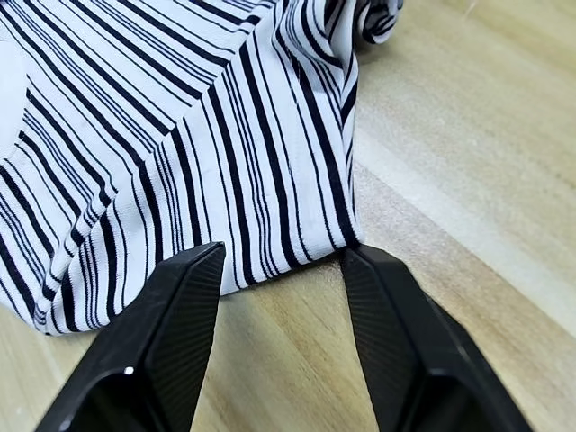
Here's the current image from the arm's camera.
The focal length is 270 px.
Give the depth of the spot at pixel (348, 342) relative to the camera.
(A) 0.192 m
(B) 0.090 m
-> B
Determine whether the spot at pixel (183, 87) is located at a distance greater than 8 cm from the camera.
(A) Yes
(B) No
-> A
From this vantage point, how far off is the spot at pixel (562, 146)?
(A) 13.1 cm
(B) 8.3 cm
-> B
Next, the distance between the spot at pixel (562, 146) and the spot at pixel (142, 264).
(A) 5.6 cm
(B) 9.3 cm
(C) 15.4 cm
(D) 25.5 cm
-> C
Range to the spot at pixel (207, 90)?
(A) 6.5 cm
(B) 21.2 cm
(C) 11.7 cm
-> C
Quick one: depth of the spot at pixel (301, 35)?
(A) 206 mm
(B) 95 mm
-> B
